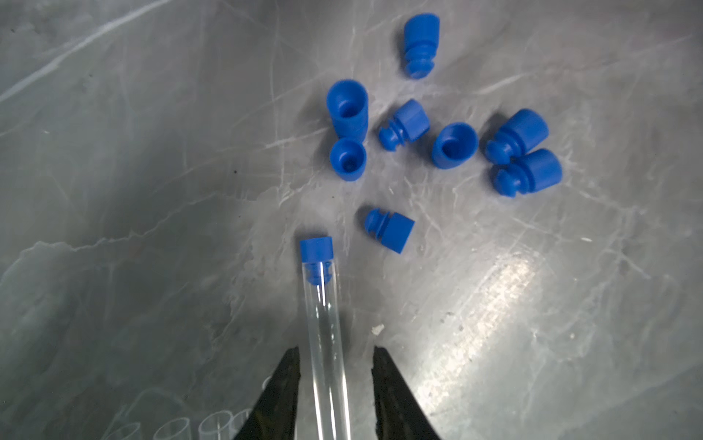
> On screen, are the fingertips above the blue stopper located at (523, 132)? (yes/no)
No.
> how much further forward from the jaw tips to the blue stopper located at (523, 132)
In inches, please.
1.7 inches.
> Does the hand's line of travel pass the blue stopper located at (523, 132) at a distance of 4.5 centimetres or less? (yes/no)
No
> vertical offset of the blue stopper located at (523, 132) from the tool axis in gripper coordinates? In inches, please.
Up 2.9 inches.
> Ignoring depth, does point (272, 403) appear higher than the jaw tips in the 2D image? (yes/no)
No.
